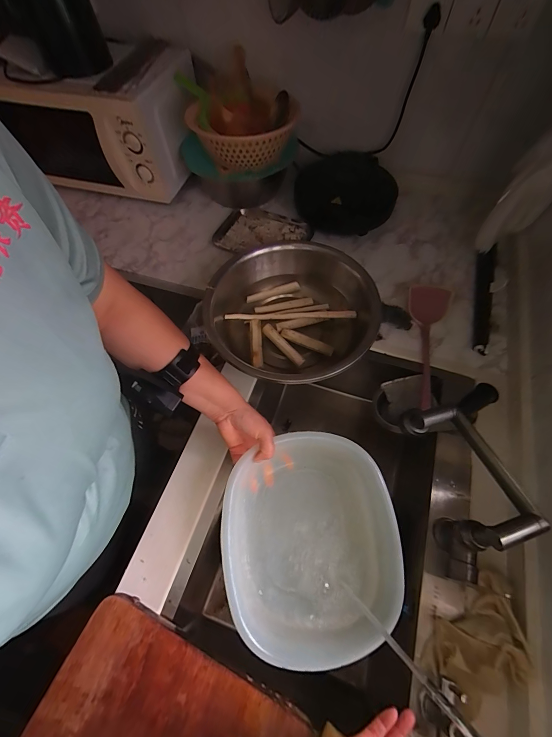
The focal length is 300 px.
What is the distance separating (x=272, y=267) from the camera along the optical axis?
694 mm

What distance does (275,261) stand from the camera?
68.7cm

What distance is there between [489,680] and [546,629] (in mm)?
133

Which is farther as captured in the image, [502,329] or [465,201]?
[465,201]

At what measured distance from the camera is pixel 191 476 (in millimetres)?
564

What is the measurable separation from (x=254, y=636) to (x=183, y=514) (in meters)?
0.214

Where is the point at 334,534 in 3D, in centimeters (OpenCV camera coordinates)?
(9.8, 27.8, 50.9)

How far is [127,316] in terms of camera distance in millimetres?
396

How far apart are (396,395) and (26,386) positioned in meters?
0.648

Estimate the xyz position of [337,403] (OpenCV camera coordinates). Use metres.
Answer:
(0.169, 0.095, 0.839)

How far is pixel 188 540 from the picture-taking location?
522mm

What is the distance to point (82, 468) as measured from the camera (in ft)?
0.800

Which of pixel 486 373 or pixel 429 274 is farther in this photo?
pixel 429 274

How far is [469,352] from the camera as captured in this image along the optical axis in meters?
0.655

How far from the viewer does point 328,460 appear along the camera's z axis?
54.0 centimetres

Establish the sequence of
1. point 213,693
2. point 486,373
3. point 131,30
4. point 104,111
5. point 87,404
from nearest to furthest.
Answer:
point 87,404
point 213,693
point 486,373
point 104,111
point 131,30

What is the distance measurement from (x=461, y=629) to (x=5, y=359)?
635 millimetres

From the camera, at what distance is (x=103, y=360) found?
0.273 meters

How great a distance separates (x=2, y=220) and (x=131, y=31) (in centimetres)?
104.5

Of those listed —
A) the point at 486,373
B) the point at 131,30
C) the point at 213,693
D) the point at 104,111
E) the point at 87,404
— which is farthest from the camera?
the point at 131,30

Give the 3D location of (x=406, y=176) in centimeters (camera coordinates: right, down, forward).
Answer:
(36.7, -53.8, 85.4)

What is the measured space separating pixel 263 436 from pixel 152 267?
1.960 feet
